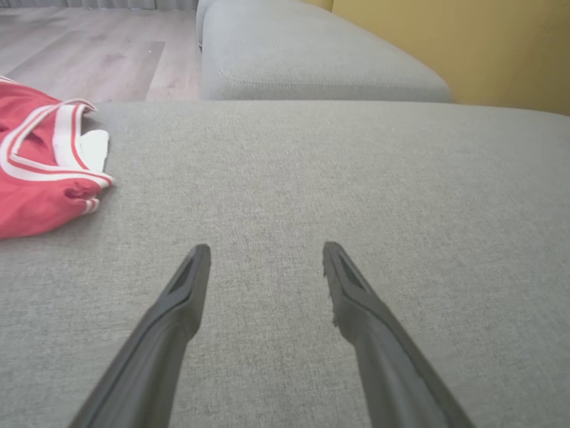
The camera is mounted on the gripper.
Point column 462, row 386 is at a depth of 147 mm.
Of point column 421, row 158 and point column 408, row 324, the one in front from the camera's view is point column 408, row 324.
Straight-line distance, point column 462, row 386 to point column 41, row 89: 1758 mm.
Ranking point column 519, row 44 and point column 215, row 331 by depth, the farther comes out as point column 519, row 44.
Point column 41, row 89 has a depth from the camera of 1244 mm.
